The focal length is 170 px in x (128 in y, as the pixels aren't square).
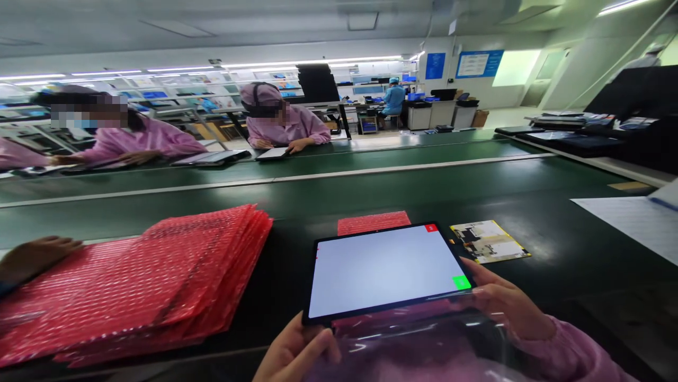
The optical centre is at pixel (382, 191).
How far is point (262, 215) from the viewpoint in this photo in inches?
17.21

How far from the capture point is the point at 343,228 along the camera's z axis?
0.459 meters

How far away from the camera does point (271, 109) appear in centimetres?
100.3

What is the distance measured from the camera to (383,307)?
0.223 metres

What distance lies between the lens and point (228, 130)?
393.2cm

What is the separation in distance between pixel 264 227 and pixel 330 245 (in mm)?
240

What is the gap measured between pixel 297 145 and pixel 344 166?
0.568m

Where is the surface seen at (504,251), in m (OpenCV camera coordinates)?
(0.276, 0.182, 0.382)

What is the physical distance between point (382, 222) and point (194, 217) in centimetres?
45.1

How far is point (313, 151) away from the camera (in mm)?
1158

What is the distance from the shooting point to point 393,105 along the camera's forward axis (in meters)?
3.459

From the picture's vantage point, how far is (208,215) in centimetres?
39.6

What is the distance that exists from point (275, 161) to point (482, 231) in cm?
114.1

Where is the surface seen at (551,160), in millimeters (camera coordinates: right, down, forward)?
(888, -212, 886)

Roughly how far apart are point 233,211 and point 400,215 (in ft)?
1.389

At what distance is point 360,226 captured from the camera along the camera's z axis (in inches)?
18.17

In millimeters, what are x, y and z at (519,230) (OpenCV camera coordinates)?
(935, 356, 1153)
